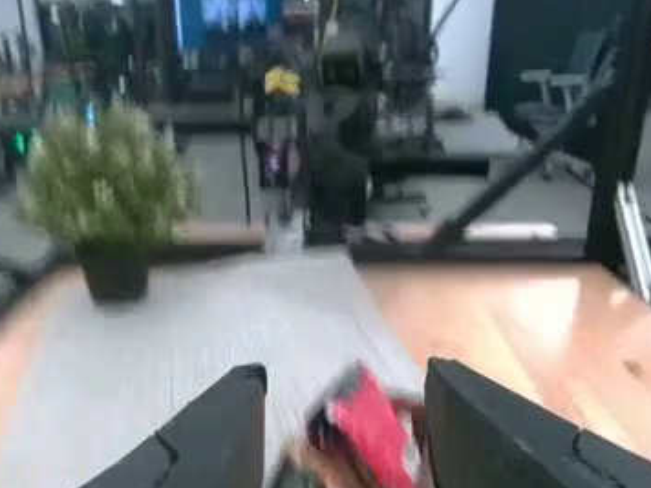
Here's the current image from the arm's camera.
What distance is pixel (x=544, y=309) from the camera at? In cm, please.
65.6 centimeters
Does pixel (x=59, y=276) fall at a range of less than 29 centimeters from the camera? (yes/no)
No
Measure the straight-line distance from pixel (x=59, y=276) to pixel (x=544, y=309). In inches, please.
23.0 inches
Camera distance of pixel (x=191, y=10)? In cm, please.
121.9 centimeters
